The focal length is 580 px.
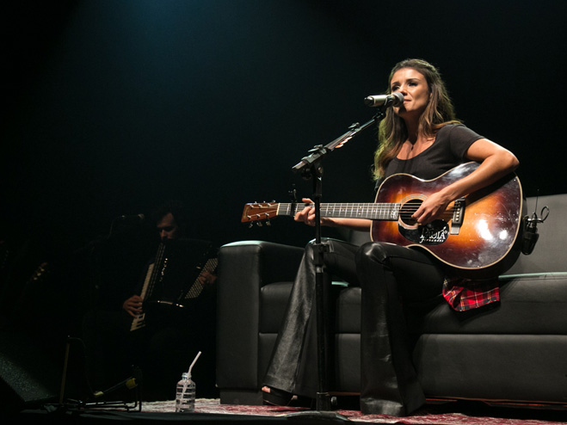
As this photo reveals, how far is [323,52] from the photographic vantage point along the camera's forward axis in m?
4.15

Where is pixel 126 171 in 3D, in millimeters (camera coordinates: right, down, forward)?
(-1329, -347, 4899)

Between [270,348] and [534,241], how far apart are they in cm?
114

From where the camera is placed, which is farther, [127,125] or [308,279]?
[127,125]

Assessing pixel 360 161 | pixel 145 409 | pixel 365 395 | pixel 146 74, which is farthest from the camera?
pixel 146 74

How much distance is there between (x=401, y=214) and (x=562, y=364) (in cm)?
77

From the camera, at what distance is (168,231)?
4469 millimetres

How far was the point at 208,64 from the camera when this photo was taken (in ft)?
15.1

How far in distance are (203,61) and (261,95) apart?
0.57m

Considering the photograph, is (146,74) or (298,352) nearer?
(298,352)

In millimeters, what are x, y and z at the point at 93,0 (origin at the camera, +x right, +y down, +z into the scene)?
(-1444, -1611, 4384)

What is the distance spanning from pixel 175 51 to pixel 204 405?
9.97 feet

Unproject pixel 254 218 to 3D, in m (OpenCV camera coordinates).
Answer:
(-0.14, 0.03, 2.76)

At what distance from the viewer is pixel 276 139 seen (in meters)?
4.47

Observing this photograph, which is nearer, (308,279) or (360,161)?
(308,279)

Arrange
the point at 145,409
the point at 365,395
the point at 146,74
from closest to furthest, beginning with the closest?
the point at 365,395 → the point at 145,409 → the point at 146,74

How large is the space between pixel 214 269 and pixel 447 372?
2075 mm

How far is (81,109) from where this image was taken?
4614mm

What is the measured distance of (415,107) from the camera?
8.34 ft

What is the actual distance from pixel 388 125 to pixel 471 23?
1.21m

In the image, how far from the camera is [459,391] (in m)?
2.02

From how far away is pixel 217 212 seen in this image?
4.81 m

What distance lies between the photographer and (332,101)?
411 centimetres
